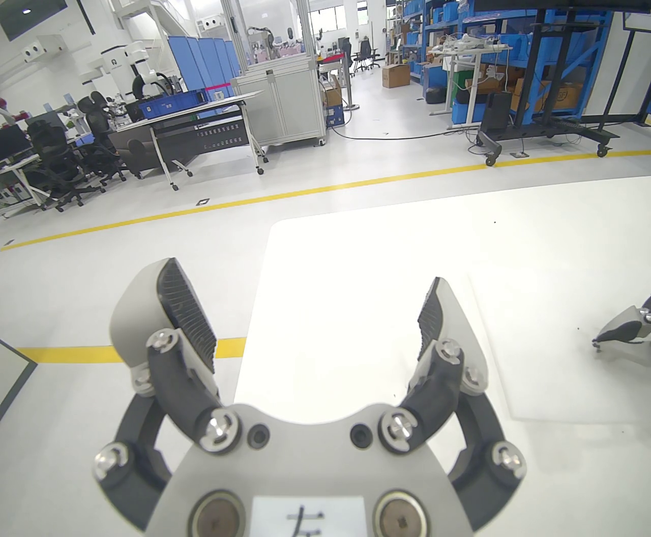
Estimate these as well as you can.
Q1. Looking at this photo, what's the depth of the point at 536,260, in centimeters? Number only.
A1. 33.9

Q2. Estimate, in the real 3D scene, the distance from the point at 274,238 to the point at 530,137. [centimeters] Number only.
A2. 285.4

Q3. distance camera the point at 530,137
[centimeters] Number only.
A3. 209.4

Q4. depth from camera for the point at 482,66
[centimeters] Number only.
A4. 296.6

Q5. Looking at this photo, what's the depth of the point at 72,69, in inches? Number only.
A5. 122.3

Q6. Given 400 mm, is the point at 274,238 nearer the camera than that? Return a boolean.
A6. False

